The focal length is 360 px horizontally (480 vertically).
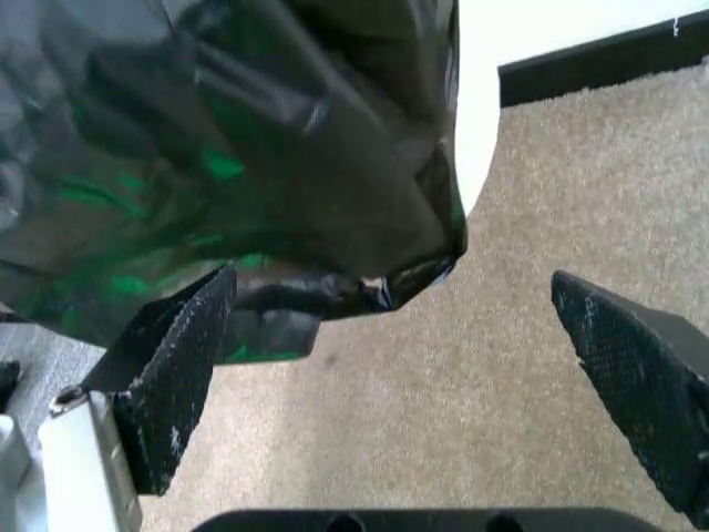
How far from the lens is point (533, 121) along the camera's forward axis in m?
0.498

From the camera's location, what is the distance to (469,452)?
1.159ft

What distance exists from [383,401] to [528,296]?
185mm

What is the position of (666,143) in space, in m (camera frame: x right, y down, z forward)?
(0.362, -0.109, 0.408)

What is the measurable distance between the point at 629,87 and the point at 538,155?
0.126 m

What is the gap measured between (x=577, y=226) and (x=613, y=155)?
0.087 meters

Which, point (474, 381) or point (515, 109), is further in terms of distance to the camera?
point (515, 109)

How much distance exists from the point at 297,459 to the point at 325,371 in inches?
3.34

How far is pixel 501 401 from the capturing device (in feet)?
1.190

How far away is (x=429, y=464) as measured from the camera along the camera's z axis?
14.27 inches

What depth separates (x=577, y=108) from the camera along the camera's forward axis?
47.6cm

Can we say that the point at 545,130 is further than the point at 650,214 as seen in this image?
Yes

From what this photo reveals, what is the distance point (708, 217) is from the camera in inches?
14.11

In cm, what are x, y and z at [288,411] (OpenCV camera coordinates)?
(-8.1, 13.8, 46.4)

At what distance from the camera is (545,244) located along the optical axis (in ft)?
1.376

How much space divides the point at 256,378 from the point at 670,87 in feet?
1.977

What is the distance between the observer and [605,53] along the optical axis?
0.445m

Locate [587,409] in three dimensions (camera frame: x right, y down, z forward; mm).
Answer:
(219, 97, 330)

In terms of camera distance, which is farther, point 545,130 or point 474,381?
point 545,130

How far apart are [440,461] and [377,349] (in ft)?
0.411

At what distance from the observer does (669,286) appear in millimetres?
346
